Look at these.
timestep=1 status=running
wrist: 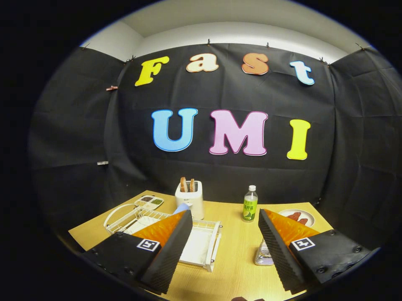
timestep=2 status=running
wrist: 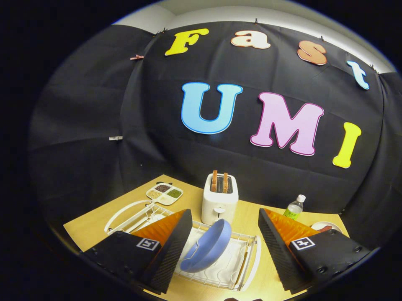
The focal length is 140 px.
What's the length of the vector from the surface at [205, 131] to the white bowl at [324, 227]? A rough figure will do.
826 mm.

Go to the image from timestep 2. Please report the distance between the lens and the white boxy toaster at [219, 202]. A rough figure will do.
401 mm.

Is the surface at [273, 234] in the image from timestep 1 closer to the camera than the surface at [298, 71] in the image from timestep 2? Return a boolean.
True

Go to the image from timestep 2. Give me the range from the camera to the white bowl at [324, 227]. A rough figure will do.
322 mm.

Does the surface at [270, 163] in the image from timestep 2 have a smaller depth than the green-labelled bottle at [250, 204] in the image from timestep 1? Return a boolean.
False

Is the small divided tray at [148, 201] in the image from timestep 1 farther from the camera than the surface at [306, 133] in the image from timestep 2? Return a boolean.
True

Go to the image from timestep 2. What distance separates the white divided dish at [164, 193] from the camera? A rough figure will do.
616 mm.

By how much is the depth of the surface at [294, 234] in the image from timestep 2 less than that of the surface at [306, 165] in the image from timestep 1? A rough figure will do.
640 mm.

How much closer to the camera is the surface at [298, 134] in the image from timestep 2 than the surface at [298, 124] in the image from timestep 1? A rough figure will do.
168 mm.

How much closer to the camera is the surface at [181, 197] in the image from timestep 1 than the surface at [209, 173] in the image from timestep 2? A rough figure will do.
198 mm.

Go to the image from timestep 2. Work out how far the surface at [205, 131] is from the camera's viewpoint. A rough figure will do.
697 mm.

